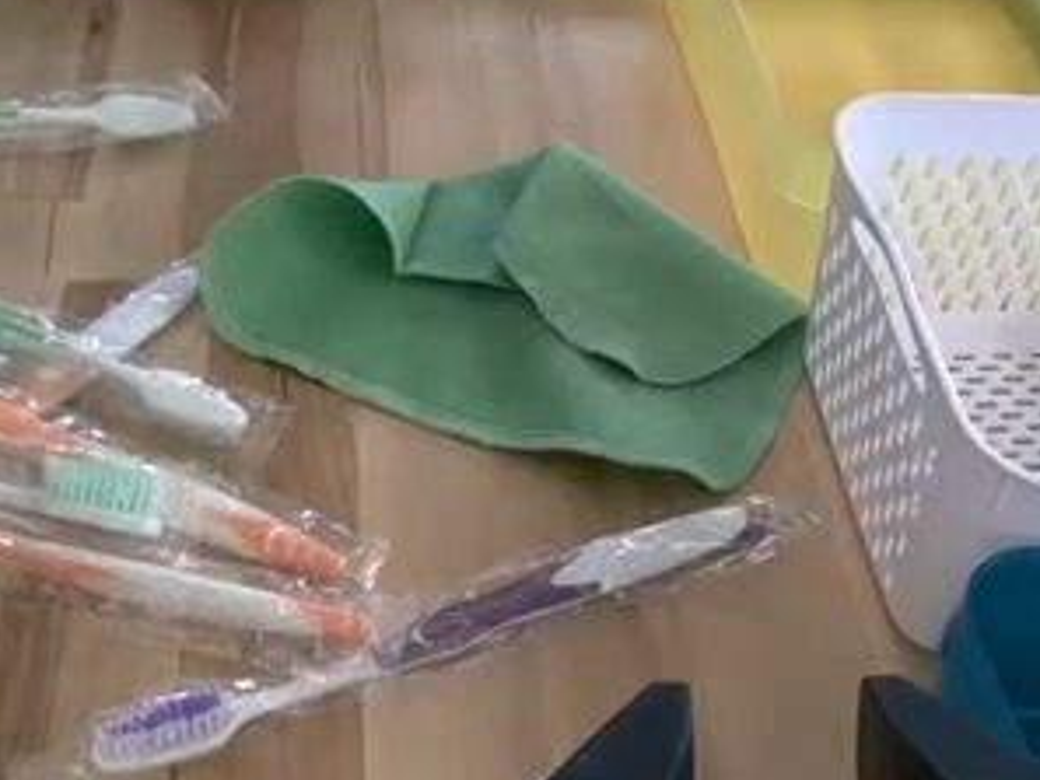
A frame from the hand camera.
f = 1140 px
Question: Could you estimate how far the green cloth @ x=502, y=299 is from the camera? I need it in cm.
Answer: about 36.3 centimeters

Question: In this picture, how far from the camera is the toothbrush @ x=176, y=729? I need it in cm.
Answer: about 25.5 centimeters

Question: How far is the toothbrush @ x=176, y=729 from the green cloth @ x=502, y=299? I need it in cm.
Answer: about 17.0 centimeters

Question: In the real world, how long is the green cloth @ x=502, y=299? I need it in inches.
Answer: about 6.9 inches

